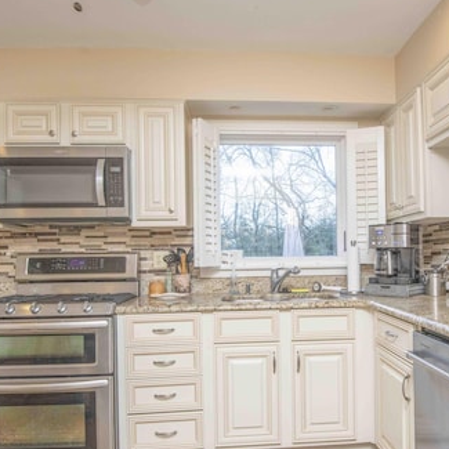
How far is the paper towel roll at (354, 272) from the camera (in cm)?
264.3
